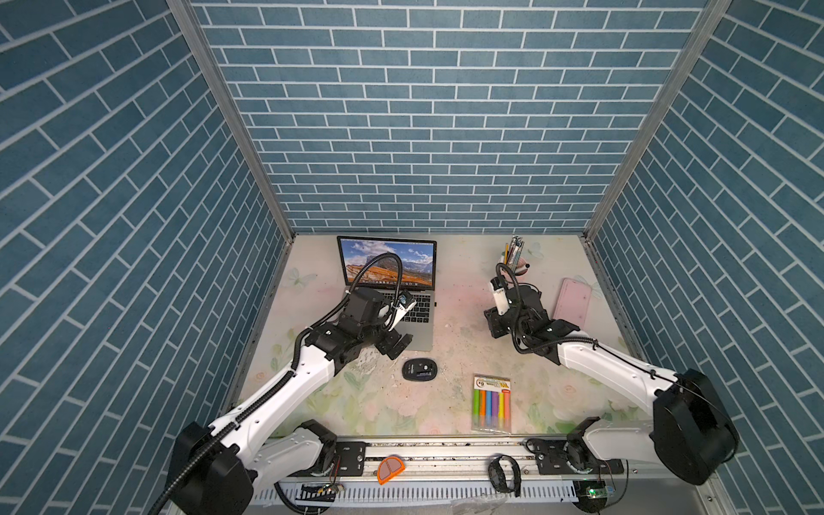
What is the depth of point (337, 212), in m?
1.198
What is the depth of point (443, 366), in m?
0.905
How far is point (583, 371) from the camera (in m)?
0.564
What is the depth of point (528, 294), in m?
0.660
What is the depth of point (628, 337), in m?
1.018
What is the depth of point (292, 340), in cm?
95.4
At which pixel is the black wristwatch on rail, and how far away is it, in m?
(505, 465), 0.748 m
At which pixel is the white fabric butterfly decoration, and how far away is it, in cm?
(295, 279), 109.9 cm
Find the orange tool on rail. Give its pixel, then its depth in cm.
(390, 467), 71.4 cm
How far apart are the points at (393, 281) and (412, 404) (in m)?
0.382
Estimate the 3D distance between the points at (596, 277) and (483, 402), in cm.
63.2
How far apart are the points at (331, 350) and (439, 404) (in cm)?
42.2
